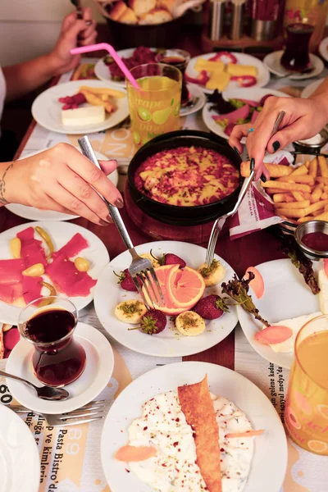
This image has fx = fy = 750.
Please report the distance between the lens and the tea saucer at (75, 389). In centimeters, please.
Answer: Around 85.8cm.
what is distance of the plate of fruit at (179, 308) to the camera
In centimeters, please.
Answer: Around 92.1cm.
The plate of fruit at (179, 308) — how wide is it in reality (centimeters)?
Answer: Around 16.9cm.
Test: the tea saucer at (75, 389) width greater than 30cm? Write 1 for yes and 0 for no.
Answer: 0
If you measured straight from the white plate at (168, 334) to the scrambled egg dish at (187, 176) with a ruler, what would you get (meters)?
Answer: Around 0.294m.
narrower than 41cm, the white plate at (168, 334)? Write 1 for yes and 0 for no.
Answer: 1
